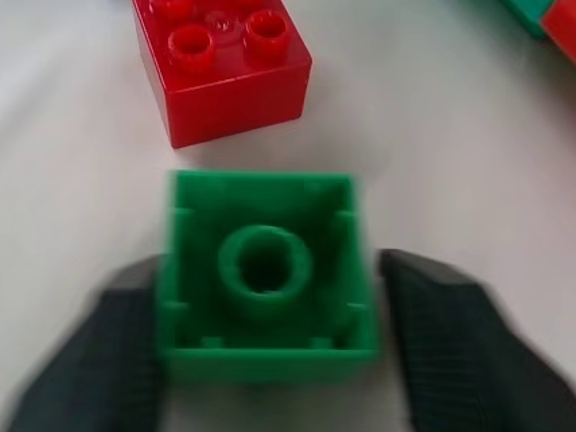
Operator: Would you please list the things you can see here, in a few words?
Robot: Green and red toy bricks, dark gripper fingers, pale surface
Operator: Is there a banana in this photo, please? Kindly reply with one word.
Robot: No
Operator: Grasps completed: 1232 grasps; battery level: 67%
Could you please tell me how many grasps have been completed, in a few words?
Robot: 1232 grasps
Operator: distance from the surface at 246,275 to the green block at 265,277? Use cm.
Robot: 0.4 centimetres
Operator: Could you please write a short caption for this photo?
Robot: Toy bricks on a pale surface
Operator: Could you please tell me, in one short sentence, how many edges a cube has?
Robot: A cube has 12 edges.
